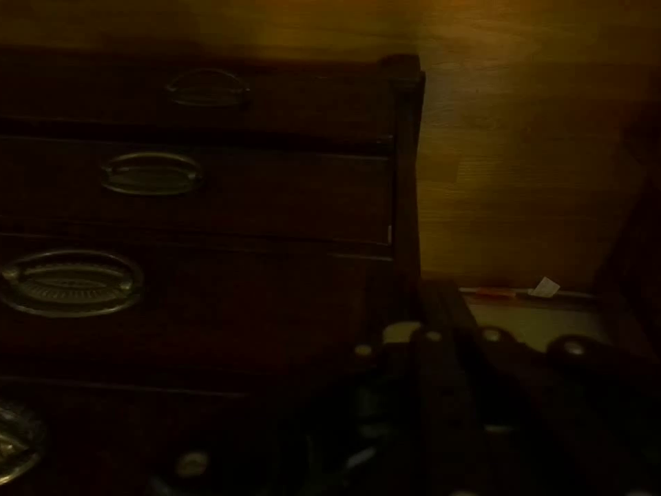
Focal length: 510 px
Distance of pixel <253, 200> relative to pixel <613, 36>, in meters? about 0.652 m
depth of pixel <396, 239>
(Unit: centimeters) about 42.8 cm
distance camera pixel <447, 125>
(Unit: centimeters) about 88.2 cm
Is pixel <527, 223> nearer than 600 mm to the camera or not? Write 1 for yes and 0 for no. 0
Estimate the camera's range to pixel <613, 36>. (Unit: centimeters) about 76.6 cm
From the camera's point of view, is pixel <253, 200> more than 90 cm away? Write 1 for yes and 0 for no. 0
